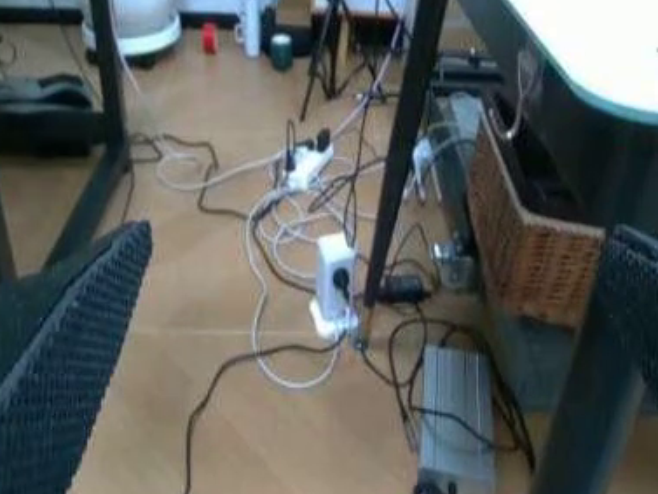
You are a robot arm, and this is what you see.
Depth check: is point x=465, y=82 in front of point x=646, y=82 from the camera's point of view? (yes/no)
No
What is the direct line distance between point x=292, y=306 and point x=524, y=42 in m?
1.12
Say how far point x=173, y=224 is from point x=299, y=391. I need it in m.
0.60
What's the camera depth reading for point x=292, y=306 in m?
1.37
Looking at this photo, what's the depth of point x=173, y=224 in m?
1.58
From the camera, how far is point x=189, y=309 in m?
1.34
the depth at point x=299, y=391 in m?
1.19
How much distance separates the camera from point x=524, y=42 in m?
0.29
